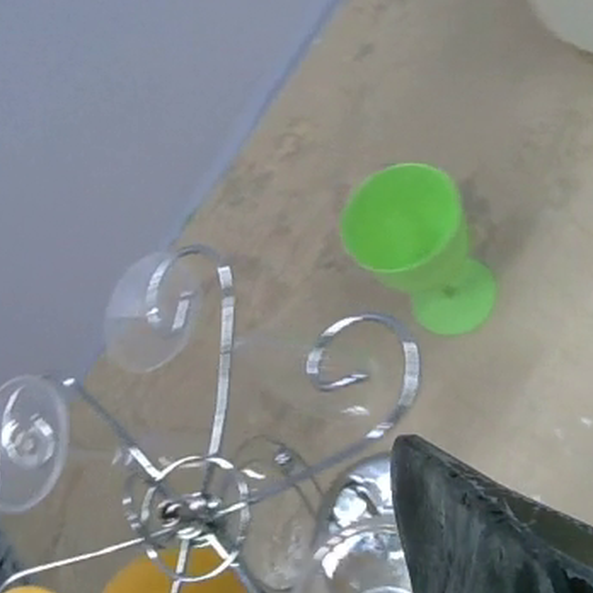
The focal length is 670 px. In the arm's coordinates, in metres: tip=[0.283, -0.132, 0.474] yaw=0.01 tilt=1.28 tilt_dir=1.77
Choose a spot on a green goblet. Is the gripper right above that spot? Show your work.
Green goblet: pixel (408, 230)
Spot straight below the gripper: (524, 564)
Offset right in the picture ≈ -0.028 m
Offset up in the picture ≈ 0.243 m
Picture right, in the arm's axes = (cos(yaw), sin(yaw)) = (cos(0.01), sin(0.01)) = (1.000, 0.010)
Picture up, in the arm's axes = (-sin(yaw), cos(yaw)) = (-0.010, 1.000)
Move = offset right · picture right + offset up · picture up = -0.028 · (1.000, 0.010) + 0.243 · (-0.010, 1.000) = (-0.030, 0.243) m
Goal = tip + move = (0.283, -0.132) + (-0.030, 0.243) = (0.253, 0.111) m
Distance to move = √((-0.030)² + 0.243²) = 0.245 m
Lined up (within 0.02 m)? 0.245 ≥ 0.02, so no
